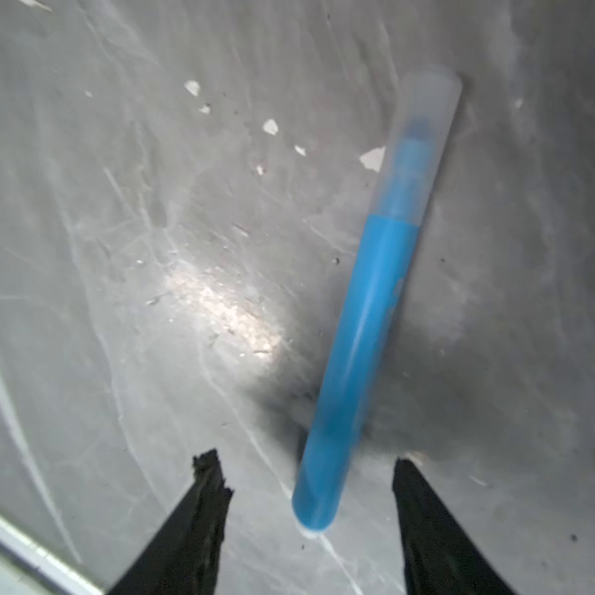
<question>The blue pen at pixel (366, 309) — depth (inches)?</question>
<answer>3.6 in</answer>
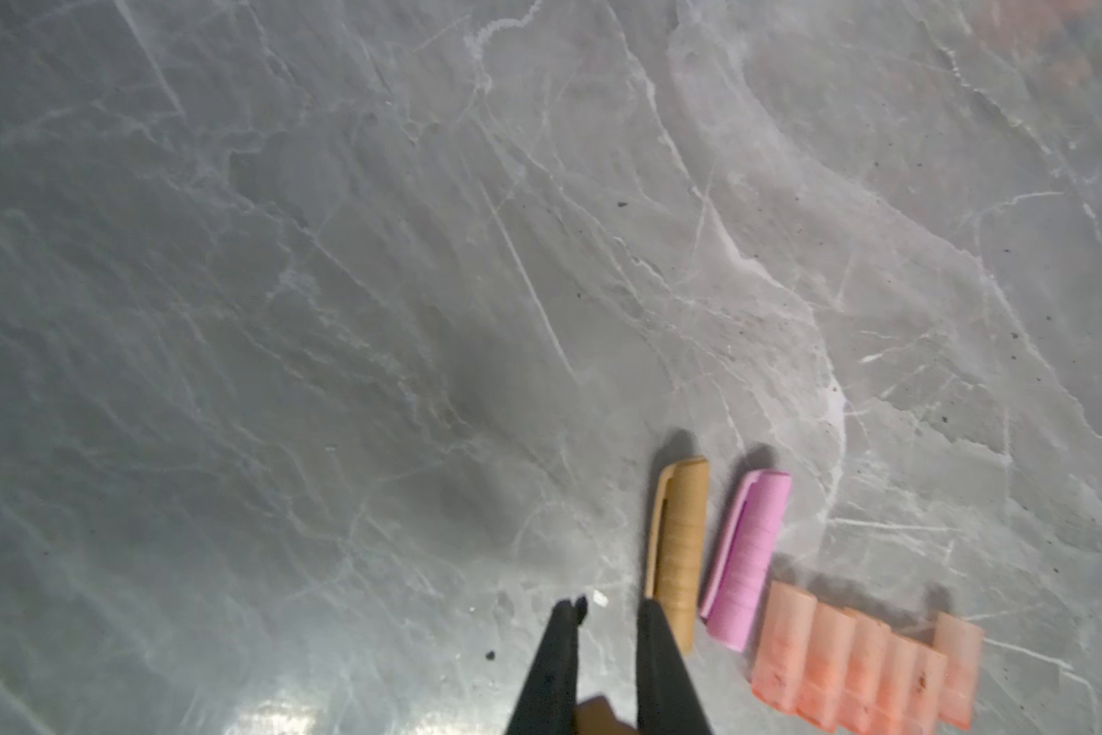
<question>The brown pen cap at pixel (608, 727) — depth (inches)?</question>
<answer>2.8 in</answer>
